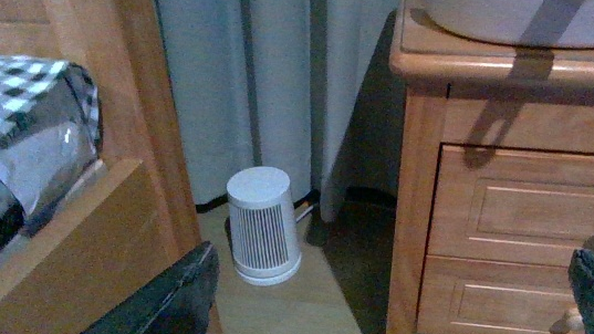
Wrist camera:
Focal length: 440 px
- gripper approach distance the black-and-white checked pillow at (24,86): 24.4 centimetres
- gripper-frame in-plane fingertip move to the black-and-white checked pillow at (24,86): left: 26.0 centimetres / down: 4.4 centimetres
